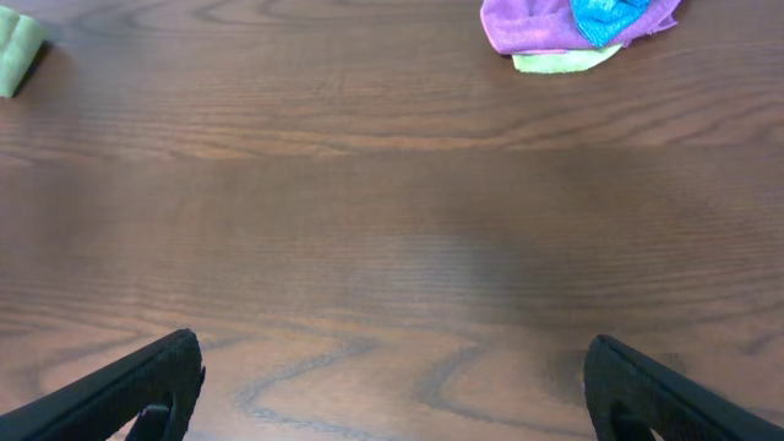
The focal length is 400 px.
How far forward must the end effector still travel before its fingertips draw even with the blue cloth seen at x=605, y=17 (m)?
0.335 meters.
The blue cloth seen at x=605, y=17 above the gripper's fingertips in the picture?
Yes.
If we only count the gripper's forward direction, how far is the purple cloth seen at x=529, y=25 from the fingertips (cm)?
36.1 centimeters.
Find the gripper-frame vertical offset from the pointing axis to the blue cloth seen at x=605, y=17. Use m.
Up 0.089 meters.
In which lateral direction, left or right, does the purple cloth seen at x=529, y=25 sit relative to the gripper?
Right.
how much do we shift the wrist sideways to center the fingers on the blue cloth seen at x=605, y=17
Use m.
Right 0.197 meters.
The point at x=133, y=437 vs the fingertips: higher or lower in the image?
Lower.
